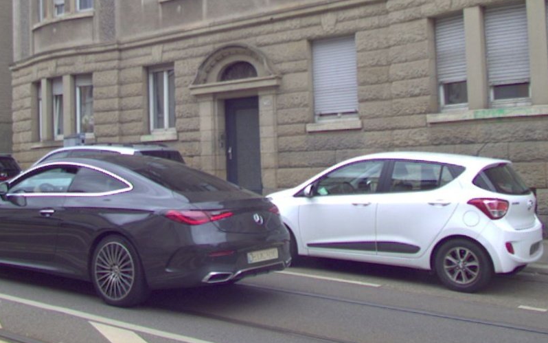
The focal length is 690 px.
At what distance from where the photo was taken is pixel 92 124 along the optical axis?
55.9 feet

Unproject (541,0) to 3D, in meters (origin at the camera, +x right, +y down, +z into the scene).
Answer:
(4.01, -2.55, 10.98)

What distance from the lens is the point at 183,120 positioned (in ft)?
50.7

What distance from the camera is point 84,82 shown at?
55.9ft

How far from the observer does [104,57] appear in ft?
54.5

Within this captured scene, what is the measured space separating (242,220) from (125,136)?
37.1ft

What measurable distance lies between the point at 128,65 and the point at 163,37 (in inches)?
53.7

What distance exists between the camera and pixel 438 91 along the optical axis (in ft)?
40.1

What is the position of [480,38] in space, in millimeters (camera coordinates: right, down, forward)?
(3259, -2093, 11460)

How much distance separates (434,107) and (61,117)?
33.8ft

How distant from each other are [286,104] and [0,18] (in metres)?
14.2

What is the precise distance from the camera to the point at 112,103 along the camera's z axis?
54.2ft

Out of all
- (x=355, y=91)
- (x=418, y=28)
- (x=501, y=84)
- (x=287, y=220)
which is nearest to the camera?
(x=287, y=220)

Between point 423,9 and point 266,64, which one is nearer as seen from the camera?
point 423,9

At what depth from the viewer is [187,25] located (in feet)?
50.4

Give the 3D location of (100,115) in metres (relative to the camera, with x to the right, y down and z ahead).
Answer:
(-4.34, -1.33, 16.66)

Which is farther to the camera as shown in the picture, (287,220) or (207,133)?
(207,133)

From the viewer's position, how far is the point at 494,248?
25.0ft

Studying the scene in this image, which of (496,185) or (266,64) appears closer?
(496,185)

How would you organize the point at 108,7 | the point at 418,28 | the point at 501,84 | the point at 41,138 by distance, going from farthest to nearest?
the point at 41,138
the point at 108,7
the point at 418,28
the point at 501,84

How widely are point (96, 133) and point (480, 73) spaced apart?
929cm

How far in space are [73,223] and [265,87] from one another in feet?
26.3

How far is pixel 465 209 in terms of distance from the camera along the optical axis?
7.80 m
